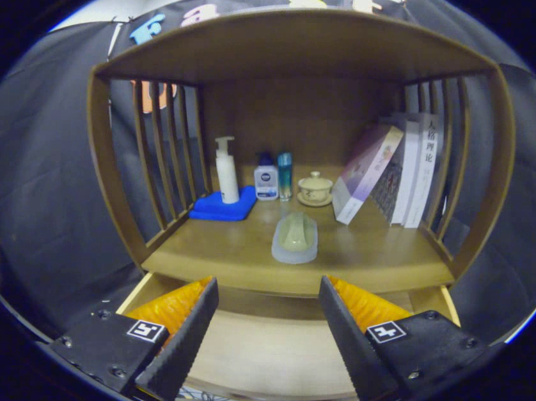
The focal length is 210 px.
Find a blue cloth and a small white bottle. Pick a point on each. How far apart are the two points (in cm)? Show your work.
Blue cloth: pixel (212, 210), depth ~ 45.9 cm
Small white bottle: pixel (227, 173), depth ~ 48.2 cm
Gap across the image ~ 10.5 cm
Depth gap = 48.2 - 45.9 = 2.3 cm
Straight-line distance = sqrt(gap across the image**2 + depth gap**2) = sqrt(10.5**2 + 2.3**2) = 10.7 cm
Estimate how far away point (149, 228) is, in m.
1.088
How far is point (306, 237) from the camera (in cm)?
31.5
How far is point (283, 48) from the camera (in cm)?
21.7
